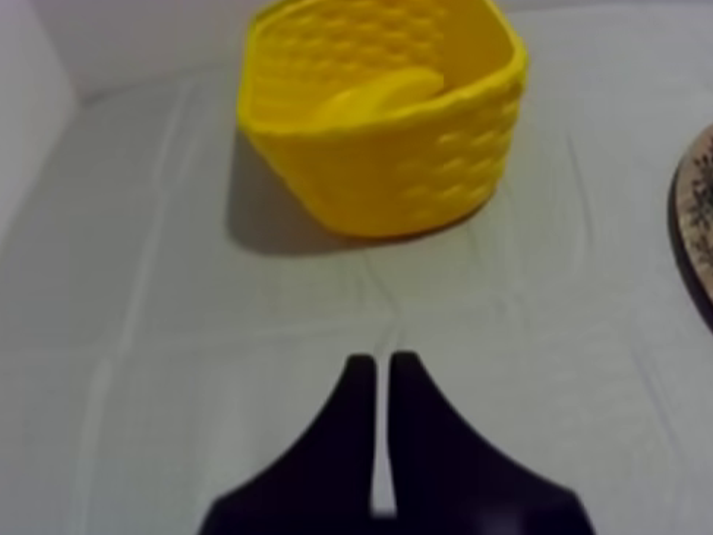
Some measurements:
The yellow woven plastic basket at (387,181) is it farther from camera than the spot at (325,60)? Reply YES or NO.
NO.
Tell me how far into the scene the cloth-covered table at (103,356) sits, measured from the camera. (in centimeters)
38.6
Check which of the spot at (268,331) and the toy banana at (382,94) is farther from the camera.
toy banana at (382,94)
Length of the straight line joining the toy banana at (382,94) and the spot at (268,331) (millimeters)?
264
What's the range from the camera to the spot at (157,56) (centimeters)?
65.2
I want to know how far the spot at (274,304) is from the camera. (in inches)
15.1
